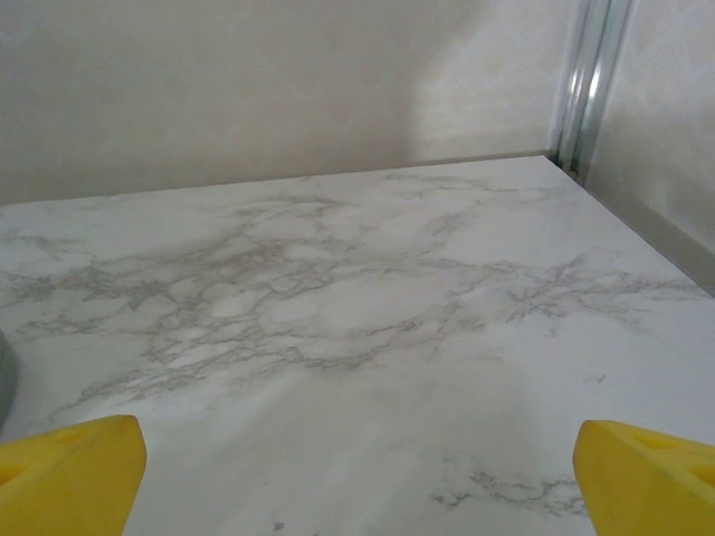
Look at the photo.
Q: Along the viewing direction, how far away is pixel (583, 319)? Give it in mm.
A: 263 millimeters, roughly.
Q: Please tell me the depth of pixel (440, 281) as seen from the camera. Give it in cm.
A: It's about 30.1 centimeters away.
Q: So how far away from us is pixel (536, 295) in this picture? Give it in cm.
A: Around 28.4 centimeters.
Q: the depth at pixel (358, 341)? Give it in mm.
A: 259 millimeters or so.
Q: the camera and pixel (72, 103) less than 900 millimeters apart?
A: yes
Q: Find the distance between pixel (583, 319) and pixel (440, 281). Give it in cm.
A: The distance is about 9.0 centimeters.
